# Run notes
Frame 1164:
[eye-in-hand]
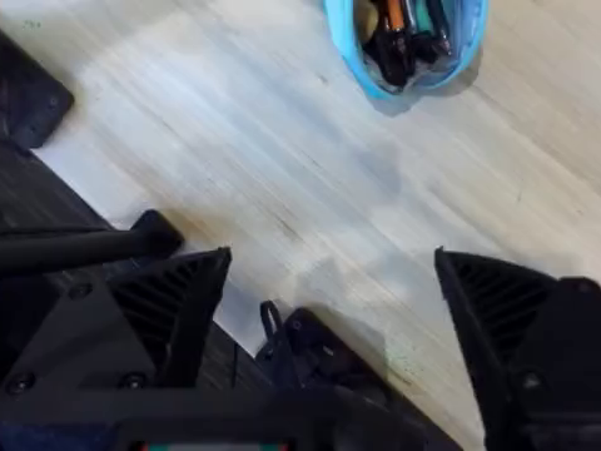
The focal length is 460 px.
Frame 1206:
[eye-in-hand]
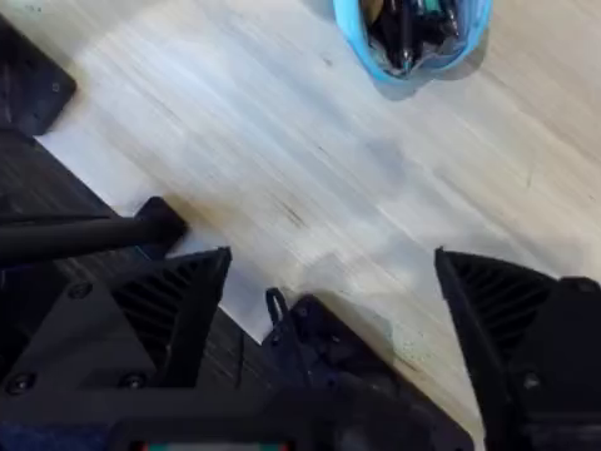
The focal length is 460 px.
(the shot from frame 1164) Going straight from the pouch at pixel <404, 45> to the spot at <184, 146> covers 22.1 cm.
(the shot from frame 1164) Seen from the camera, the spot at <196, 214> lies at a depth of 44.2 cm.
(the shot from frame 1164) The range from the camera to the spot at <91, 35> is 45.7 cm.
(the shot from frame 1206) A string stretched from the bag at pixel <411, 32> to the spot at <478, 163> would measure 12.3 cm.
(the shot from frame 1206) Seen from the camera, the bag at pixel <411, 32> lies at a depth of 36.0 cm.
